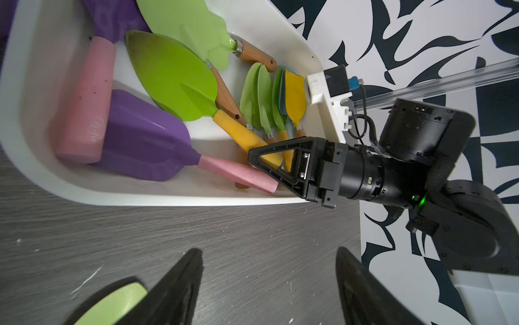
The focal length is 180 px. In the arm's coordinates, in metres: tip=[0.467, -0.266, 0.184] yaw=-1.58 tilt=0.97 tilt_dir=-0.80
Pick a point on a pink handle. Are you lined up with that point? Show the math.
Pink handle: pixel (80, 142)
Where the gripper would land if lowered straight down: (164, 220)
Offset right in the image ≈ -0.075 m
Offset up in the image ≈ 0.065 m
Image right, in the arm's axes = (cos(yaw), sin(yaw)) = (cos(-1.58), sin(-1.58)) = (-0.009, -1.000)
Image up, in the arm's axes = (-sin(yaw), cos(yaw)) = (1.000, -0.009)
Move = offset right × image right + offset up × image up = -0.075 × (-0.009, -1.000) + 0.065 × (1.000, -0.009) = (0.066, 0.074) m
Goal = tip + move = (0.467, -0.266) + (0.066, 0.074) = (0.533, -0.192) m
Distance to move = √(0.066² + 0.074²) = 0.099 m
Lined up (within 0.02 m)? 0.099 ≥ 0.02, so no
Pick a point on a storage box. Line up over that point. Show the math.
Storage box: pixel (56, 37)
Where the gripper would land if lowered straight down: (164, 220)
Offset right in the image ≈ -0.097 m
Offset up in the image ≈ 0.150 m
Image right, in the arm's axes = (cos(yaw), sin(yaw)) = (cos(-1.58), sin(-1.58)) = (-0.009, -1.000)
Image up, in the arm's axes = (-sin(yaw), cos(yaw)) = (1.000, -0.009)
Move = offset right × image right + offset up × image up = -0.097 × (-0.009, -1.000) + 0.150 × (1.000, -0.009) = (0.151, 0.096) m
Goal = tip + move = (0.467, -0.266) + (0.151, 0.096) = (0.618, -0.170) m
Distance to move = √(0.151² + 0.096²) = 0.179 m
Lined up to begin with (within 0.02 m)? 0.179 ≥ 0.02, so no
